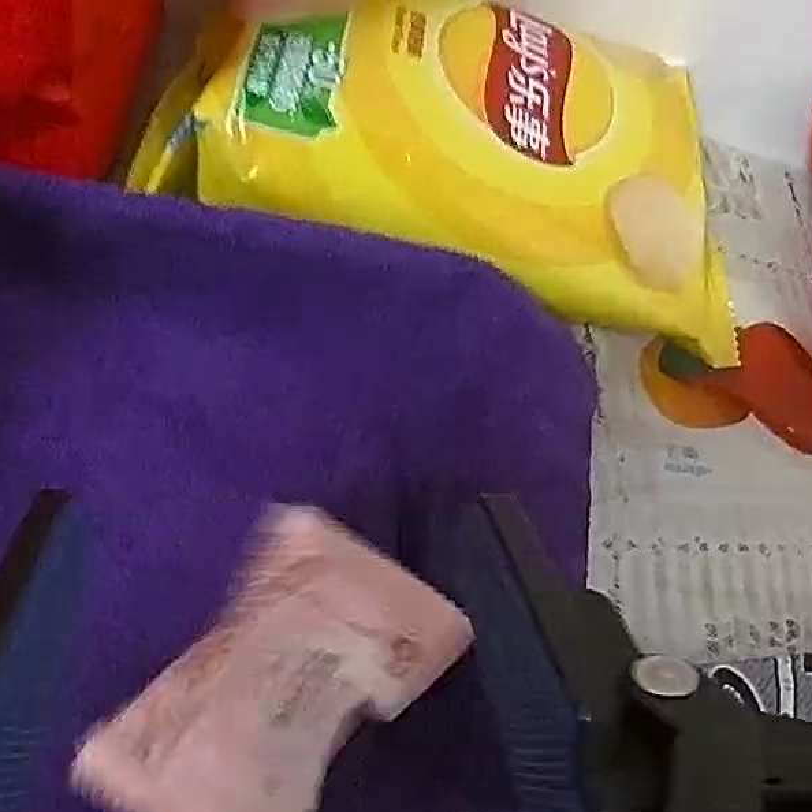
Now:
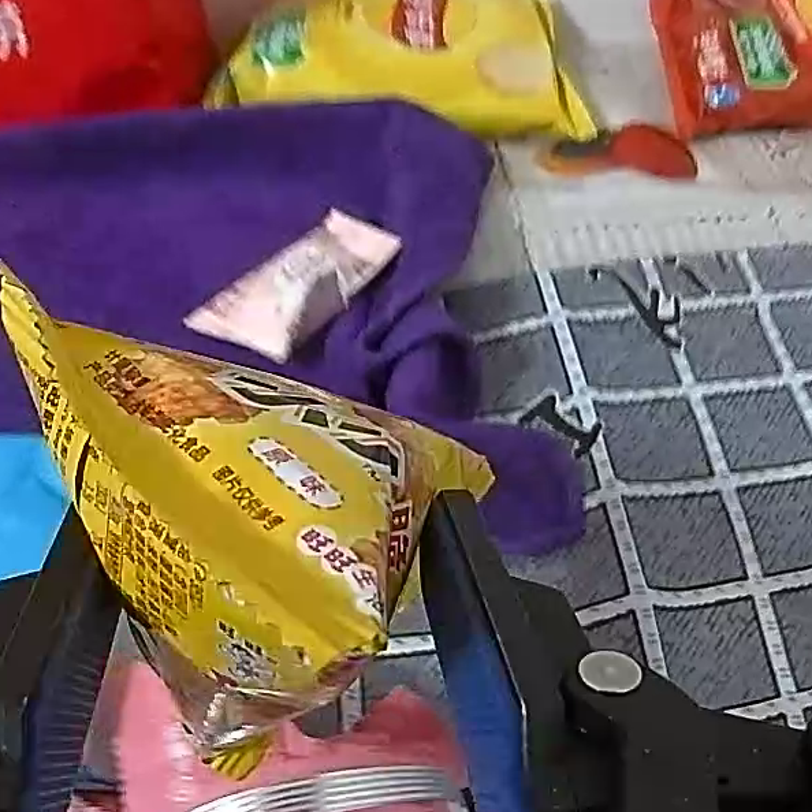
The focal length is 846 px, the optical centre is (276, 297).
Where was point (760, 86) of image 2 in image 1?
out of view
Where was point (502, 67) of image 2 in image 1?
[640, 226]
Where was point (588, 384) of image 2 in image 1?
out of view
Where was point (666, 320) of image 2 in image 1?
hidden
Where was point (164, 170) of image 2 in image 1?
[47, 282]
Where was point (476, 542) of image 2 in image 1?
on the gripper
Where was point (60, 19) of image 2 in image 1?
out of view
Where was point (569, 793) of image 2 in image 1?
on the gripper
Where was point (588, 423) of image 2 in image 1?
out of view
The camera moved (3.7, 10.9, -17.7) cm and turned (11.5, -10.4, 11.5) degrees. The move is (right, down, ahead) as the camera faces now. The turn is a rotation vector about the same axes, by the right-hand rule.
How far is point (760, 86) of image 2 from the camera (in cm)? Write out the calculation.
In image 1: out of view, so can't triangulate
Estimated depth ≈ 36.9 cm
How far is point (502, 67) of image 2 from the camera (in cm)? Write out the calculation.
In image 1: (640, 226)
Lens distortion: too large to triangulate
Estimated depth ≈ 39.2 cm
